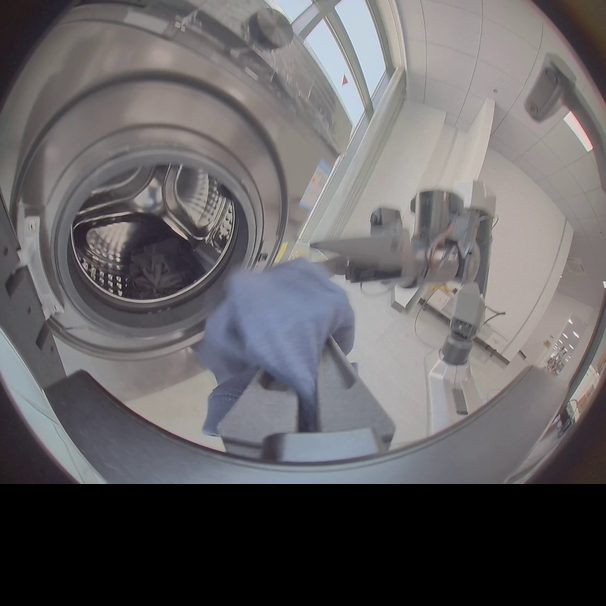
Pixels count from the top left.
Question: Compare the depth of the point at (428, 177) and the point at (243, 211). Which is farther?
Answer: In this photo, of the point at (428, 177) and the point at (243, 211), the more distant one is the point at (428, 177).

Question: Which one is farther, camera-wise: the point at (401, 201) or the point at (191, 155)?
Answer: Of the two, the point at (401, 201) and the point at (191, 155), the farther is the point at (401, 201).

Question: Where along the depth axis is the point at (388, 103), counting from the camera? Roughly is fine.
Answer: Relative to the camera, the point at (388, 103) sits at a depth of 5 feet.

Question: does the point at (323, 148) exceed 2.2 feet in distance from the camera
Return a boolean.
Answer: false

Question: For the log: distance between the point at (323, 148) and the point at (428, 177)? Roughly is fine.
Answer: Between the point at (323, 148) and the point at (428, 177), the distance is 8 feet.

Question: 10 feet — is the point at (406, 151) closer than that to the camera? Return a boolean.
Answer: true

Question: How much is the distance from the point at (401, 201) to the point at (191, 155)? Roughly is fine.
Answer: The distance from the point at (401, 201) to the point at (191, 155) is 8 feet.

